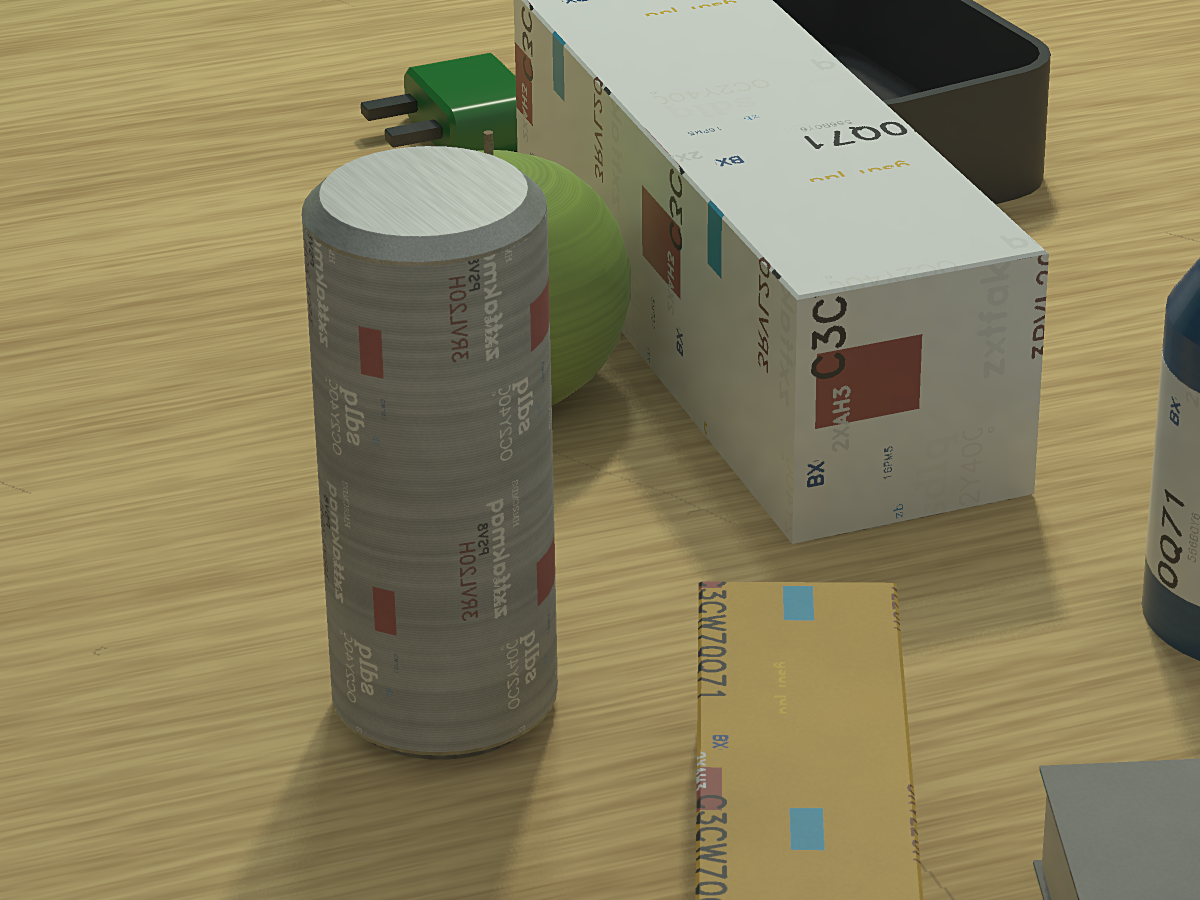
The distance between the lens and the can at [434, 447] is 73 centimetres.
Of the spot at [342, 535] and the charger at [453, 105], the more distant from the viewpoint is the charger at [453, 105].
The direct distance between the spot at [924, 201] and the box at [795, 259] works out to 5 centimetres.
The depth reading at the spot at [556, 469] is 89 centimetres.
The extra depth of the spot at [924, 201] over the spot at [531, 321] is 14 centimetres.
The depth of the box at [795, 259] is 83 centimetres.
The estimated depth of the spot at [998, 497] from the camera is 87 centimetres.
